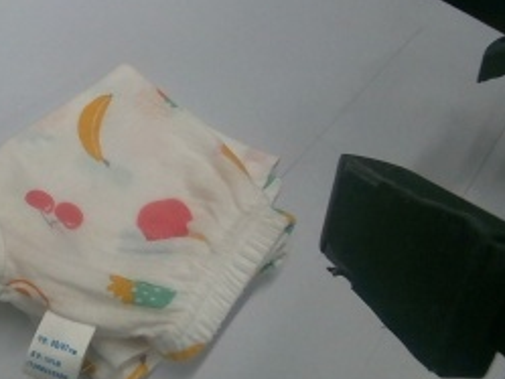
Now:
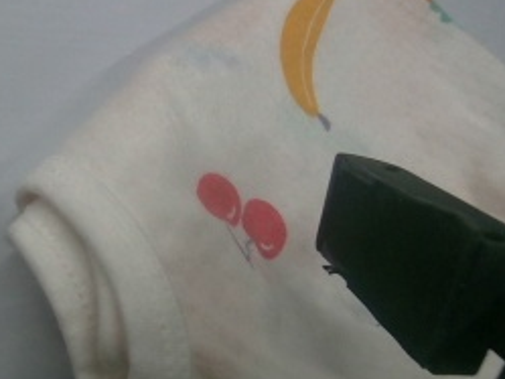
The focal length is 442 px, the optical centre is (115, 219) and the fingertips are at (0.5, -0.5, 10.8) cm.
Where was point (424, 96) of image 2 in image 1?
[164, 145]
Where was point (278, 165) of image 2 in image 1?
[78, 185]
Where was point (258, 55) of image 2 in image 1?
[65, 134]
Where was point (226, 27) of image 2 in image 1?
[46, 122]
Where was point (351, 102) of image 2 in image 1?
[122, 152]
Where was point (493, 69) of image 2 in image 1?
[199, 128]
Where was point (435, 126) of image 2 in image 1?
[168, 159]
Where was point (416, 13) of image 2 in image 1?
[158, 104]
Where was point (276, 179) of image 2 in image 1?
[77, 192]
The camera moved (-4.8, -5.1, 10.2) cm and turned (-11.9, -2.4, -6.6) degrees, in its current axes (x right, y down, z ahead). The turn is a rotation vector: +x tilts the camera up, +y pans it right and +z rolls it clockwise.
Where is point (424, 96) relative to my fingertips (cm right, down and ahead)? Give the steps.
Match in image 1: (164, 145)
Lens distortion: small
Corrected for the turn = (164, 145) rotated by (11.9, 2.4, 6.6) degrees = (201, 53)
Parallax in x = 201 − 424 = -223 px
Pixels from centre = 201 − 115 = 86 px
Depth = (focal length × move right − pixels from centre × move ahead) ÷ parallax = (442 × (-4.8) − 86 × 10.2) ÷ (-223) = (-2121.6 − 877.2) ÷ (-223) = -2998.8 ÷ (-223) = 13.4 cm
Right of the camera ≈ 9.5 cm
Down from the camera ≈ -3.8 cm
From the fingertips = (right, down, depth) − fingertips = (9.5, -3.8, 13.4) − (0.5, -0.5, 10.8) = (9.0, -3.3, 2.6) cm
Between the fingers? no
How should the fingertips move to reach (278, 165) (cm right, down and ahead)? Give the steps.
Match in image 1: (78, 185)
Lens distortion: small
Corrected for the turn = (78, 185) rotated by (11.9, 2.4, 6.6) degrees = (105, 87)
Parallax in x = 105 − 278 = -173 px
Pixels from centre = 105 − 115 = -10 px
Depth = (focal length × move right − pixels from centre × move ahead) ÷ parallax = (442 × (-4.8) − (-10) × 10.2) ÷ (-173) = (-2121.6 − (-102)) ÷ (-173) = -2019.6 ÷ (-173) = 11.7 cm
Right of the camera = (x − centre x) × depth ÷ focal length = (278 − 115) × 11.7 ÷ 442 = 4.3 cm
Down from the camera = (y − centre y) × depth ÷ focal length = (165 − 219) × 11.7 ÷ 442 = -1.4 cm
From the fingertips = (right, down, depth) − fingertips = (4.3, -1.4, 11.7) − (0.5, -0.5, 10.8) = (3.8, -0.9, 0.9) cm
Between the fingers? maybe
